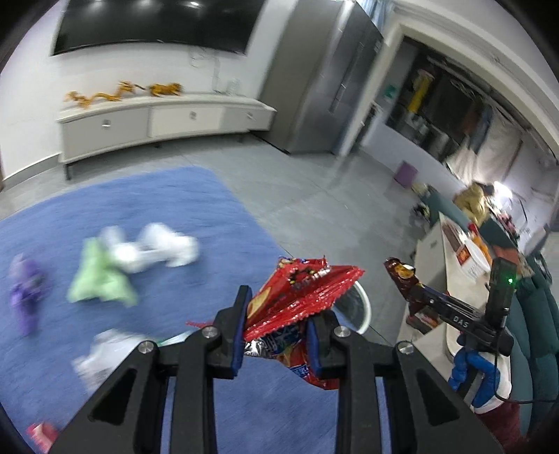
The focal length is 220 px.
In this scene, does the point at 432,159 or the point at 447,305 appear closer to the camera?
the point at 447,305

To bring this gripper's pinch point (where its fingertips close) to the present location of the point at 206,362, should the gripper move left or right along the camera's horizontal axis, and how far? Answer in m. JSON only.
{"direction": "left", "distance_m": 0.025}

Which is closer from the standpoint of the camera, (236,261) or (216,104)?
(236,261)

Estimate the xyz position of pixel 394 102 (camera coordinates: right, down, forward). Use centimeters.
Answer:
(213.3, -240.0, 290.3)

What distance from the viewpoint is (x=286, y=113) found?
1.794m

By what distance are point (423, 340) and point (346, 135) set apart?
8.297 ft

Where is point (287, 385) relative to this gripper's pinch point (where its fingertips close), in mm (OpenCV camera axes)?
(12, 124, 57)

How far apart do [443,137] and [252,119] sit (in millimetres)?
3360

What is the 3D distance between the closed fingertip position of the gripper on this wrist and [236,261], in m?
0.166

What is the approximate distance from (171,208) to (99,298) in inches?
7.27

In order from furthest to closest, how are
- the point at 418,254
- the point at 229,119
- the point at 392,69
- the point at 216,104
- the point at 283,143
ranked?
the point at 392,69, the point at 283,143, the point at 229,119, the point at 216,104, the point at 418,254

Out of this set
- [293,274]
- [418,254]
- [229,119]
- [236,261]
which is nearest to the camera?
[293,274]

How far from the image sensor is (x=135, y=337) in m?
0.166

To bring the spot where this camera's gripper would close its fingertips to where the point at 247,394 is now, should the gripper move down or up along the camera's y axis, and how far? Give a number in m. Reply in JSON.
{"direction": "down", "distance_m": 0.123}

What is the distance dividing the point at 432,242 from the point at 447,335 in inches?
33.02

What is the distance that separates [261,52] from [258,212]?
1.651 metres

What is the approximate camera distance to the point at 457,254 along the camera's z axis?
70.8cm

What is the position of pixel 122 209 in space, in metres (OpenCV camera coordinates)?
(-0.245, -0.042, 0.275)

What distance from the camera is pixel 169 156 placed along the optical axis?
132.2cm

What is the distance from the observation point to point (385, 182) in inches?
105.70

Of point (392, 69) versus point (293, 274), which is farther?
point (392, 69)

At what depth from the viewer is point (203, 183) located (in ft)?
1.271

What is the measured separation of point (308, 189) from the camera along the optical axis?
5.232ft

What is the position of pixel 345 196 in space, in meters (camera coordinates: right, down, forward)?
(0.588, -0.333, 1.757)

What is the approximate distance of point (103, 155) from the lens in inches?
42.69

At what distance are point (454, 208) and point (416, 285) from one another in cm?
224.8

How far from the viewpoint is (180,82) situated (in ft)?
4.051
